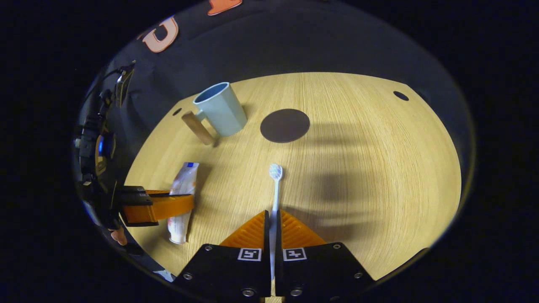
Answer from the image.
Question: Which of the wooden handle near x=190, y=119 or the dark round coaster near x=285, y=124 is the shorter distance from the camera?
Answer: The wooden handle

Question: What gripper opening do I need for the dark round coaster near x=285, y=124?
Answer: 91 mm

